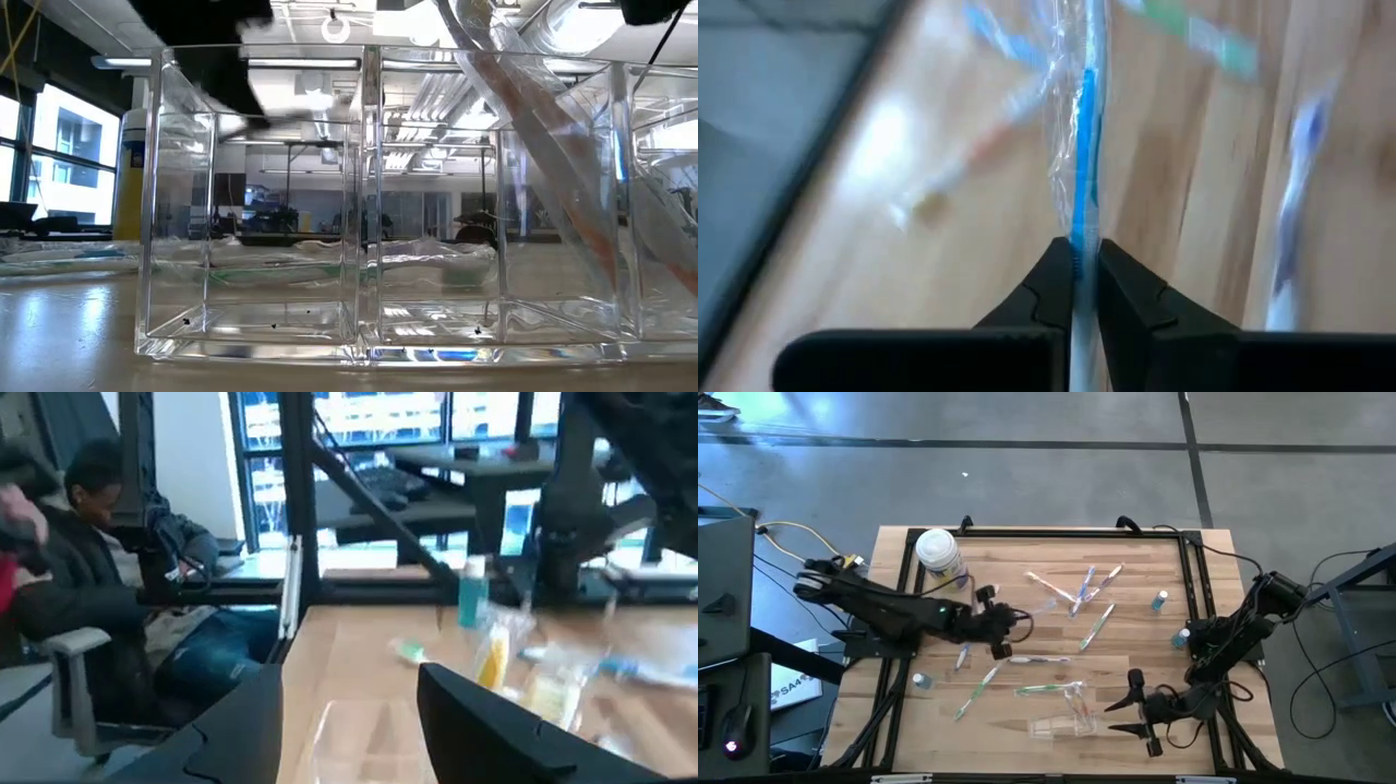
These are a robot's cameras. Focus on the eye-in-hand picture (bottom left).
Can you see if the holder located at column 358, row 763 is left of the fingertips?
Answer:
No
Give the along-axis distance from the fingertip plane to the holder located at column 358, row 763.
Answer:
20.9 cm or so.
